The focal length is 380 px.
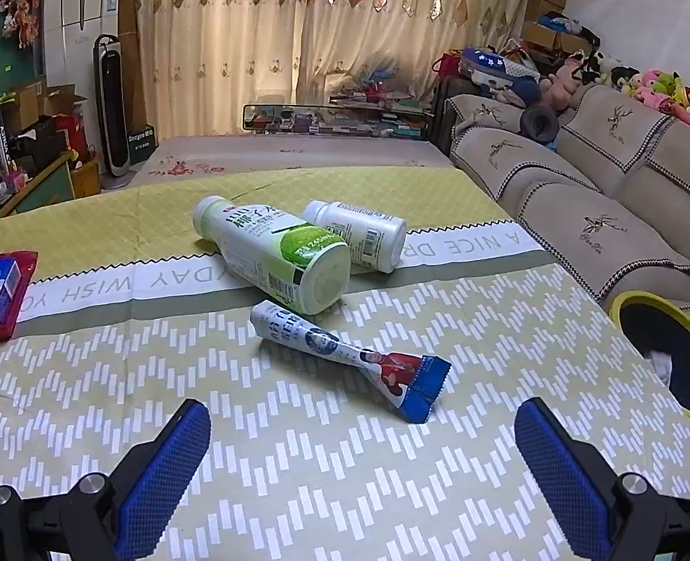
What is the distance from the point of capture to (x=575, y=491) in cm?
6.5

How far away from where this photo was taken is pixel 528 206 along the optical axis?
1.360 meters

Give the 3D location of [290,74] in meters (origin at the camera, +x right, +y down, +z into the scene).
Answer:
(-0.409, -1.524, 2.466)

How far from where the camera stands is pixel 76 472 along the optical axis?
0.149 m

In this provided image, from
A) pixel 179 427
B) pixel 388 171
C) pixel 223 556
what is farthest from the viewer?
pixel 388 171

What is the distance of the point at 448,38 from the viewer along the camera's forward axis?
2.291m

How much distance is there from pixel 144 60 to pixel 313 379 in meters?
2.842

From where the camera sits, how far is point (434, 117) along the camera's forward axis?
234.9cm

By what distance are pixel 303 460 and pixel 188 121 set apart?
282.0cm

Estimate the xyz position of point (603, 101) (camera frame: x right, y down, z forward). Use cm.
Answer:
(140.9, -102.3, 154.1)

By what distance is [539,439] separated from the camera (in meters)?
0.087

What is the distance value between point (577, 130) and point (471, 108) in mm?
630

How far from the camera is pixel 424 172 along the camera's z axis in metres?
0.445

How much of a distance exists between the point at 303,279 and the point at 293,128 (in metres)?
2.321

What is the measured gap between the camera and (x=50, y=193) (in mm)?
1397

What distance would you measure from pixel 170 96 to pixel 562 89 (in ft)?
8.655

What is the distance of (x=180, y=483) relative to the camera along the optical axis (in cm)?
8.3

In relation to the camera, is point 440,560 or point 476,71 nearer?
point 440,560

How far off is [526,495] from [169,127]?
2946 mm

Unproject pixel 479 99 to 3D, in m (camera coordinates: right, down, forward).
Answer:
(0.776, -1.070, 1.921)

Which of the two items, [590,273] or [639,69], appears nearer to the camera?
[590,273]

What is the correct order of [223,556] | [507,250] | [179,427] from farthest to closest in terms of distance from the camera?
[507,250]
[223,556]
[179,427]

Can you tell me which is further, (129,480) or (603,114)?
(603,114)
